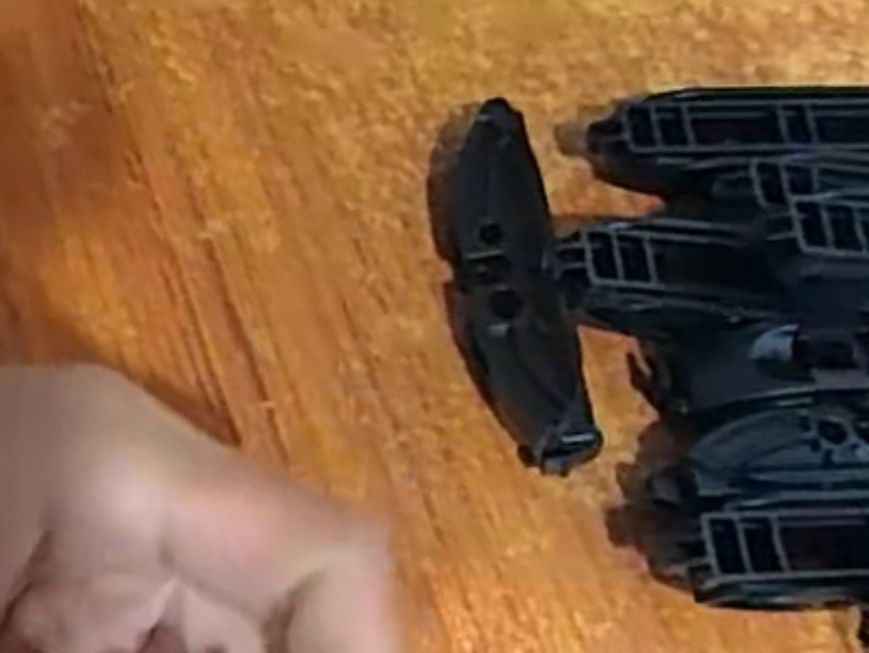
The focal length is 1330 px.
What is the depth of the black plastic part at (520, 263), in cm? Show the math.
Endpoints: (474, 108), (558, 473)
Real span ≈ 7.4 cm
Apparent span = √((558 − 474)² + (473 − 108)²) = 375 px
Distance = focal length × real span / apparent span = 1330 × 7.4 / 375 = 26.2 cm
